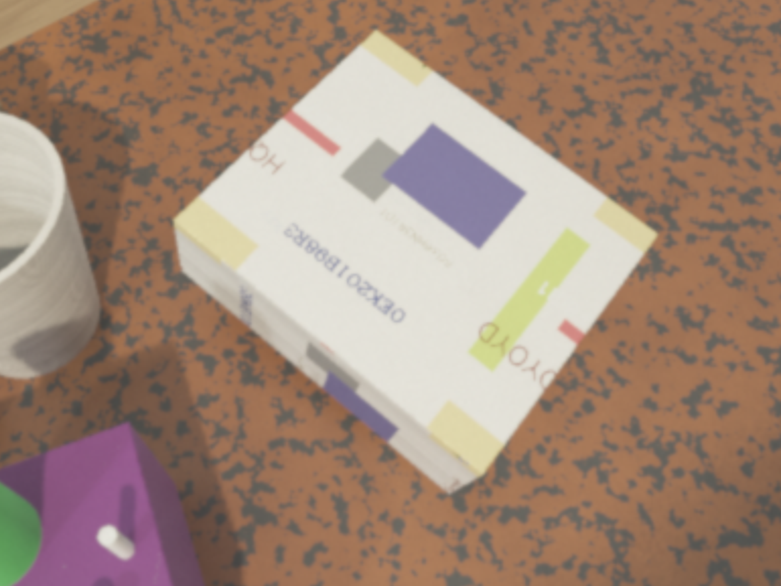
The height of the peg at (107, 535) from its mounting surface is 1.9 cm.
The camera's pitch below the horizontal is 61°.
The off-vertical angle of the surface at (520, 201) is 79°.
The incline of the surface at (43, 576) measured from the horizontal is 0°.
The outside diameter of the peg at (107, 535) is 0.5 cm.
